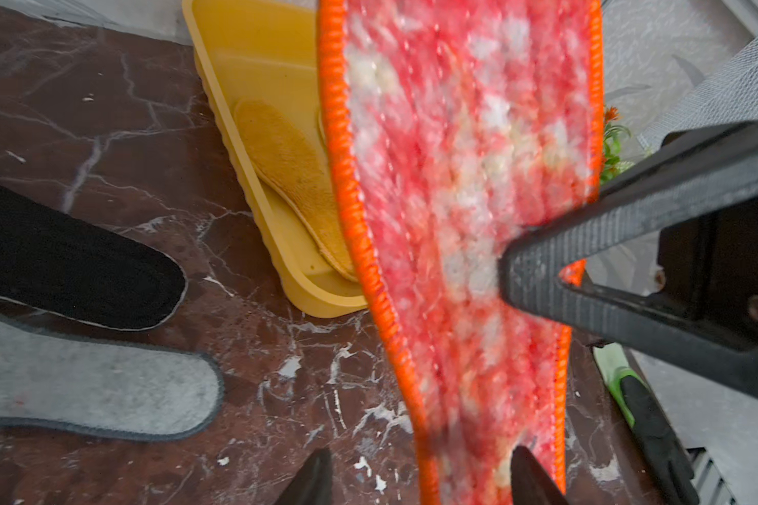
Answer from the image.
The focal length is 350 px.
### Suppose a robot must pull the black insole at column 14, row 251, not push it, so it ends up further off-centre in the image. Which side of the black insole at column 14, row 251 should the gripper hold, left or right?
Left

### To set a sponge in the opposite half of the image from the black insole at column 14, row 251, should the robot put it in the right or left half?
Right

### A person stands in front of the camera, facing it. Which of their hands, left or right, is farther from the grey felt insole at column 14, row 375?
Left

